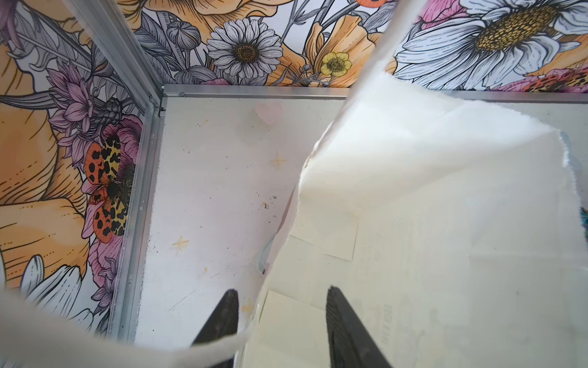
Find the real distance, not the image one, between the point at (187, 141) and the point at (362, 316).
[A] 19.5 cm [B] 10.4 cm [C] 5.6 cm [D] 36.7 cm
[D]
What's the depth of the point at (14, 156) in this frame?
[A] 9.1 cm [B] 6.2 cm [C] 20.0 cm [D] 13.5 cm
[C]
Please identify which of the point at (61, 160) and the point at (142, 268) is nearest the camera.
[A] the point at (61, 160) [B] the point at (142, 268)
[A]
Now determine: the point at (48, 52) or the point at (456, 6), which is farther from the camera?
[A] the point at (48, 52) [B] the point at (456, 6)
[B]
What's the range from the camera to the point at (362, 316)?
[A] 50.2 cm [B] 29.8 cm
[B]
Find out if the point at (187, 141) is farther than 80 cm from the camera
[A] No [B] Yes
[A]
